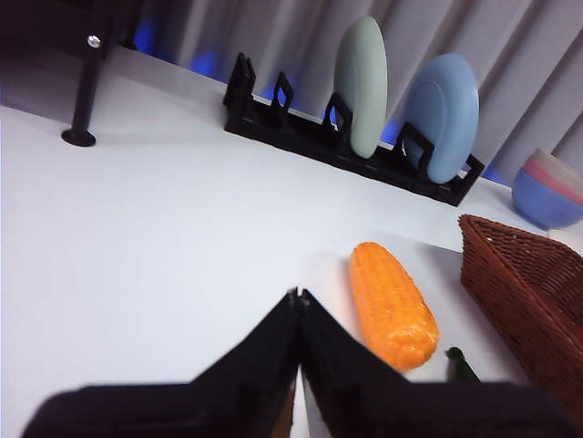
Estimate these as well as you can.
How much distance lies between point column 187, row 381 and the bumpy orange corn seen at column 393, row 304, point to point?
a) 15.2 cm
b) 8.3 cm
-> a
Of point column 445, row 335 and the bumpy orange corn seen at column 393, row 304, which lies nearer to the camera?
a) the bumpy orange corn seen at column 393, row 304
b) point column 445, row 335
-> a
I'd like to know the distance between point column 238, row 298 and point column 445, row 335.
a) 19.2 cm
b) 5.3 cm
c) 36.6 cm
d) 10.0 cm
-> a
